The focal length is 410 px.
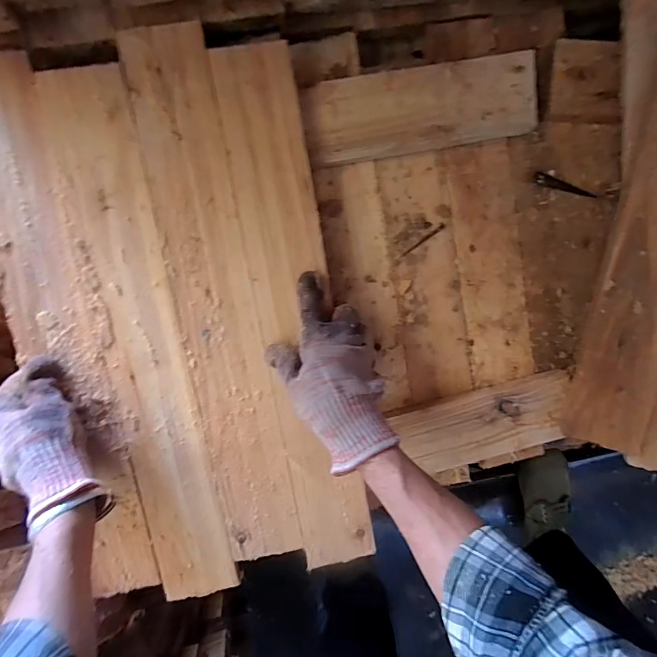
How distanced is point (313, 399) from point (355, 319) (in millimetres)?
90

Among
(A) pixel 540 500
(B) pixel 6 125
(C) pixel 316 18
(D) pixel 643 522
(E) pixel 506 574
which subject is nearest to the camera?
(E) pixel 506 574

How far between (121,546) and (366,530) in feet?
0.806

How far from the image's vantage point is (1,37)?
347 mm

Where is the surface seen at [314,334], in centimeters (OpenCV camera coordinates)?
(-1.2, 0.5, 35.3)

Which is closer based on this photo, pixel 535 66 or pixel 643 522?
pixel 535 66

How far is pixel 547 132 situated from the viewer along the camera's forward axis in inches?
17.09

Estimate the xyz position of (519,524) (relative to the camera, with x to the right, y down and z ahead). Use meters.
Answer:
(0.385, 0.394, 0.816)

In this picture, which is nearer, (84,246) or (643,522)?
(84,246)

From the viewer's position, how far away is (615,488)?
2.829 feet

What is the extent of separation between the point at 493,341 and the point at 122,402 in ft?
1.279

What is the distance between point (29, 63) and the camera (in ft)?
1.123

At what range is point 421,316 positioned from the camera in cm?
44.0

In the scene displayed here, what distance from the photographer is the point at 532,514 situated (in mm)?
753

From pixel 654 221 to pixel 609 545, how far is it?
82.6cm

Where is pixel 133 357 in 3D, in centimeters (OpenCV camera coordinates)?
(-18.1, 2.7, 37.6)

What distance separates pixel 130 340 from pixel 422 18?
0.440 m

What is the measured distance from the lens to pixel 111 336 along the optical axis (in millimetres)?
371

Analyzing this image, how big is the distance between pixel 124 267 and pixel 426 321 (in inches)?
11.99

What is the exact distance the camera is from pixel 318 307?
1.222 feet

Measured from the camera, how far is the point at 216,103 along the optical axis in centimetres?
36.1

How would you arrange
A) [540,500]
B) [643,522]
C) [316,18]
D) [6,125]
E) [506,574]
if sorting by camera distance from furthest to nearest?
[643,522] → [540,500] → [316,18] → [6,125] → [506,574]

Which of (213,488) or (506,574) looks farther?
(213,488)
